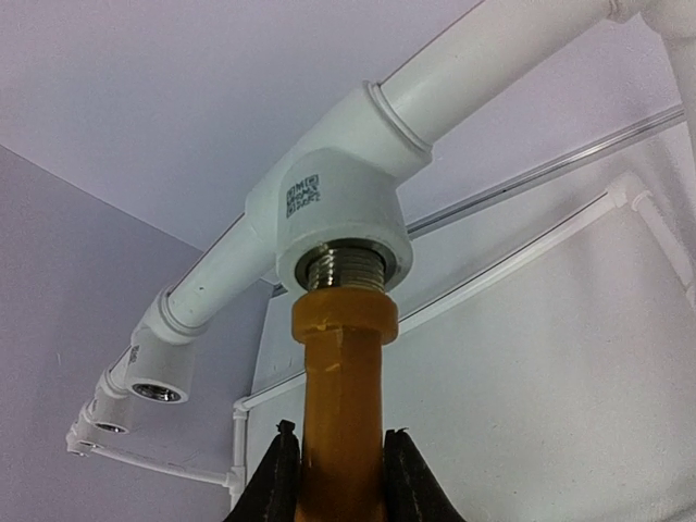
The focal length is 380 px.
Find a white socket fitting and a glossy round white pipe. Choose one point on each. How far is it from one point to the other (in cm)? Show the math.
White socket fitting: pixel (337, 198), depth ≈ 9.9 cm
Glossy round white pipe: pixel (501, 38), depth ≈ 8.0 cm
Gap in the image plane ≈ 6.0 cm
Depth gap = 9.9 − 8.0 = 1.9 cm
Straight-line distance = √(gap in the image plane² + depth gap²) = √(6.0² + 1.9²) = 6.3 cm
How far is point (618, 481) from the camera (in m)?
0.26
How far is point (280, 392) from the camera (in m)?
0.77
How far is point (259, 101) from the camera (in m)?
0.50
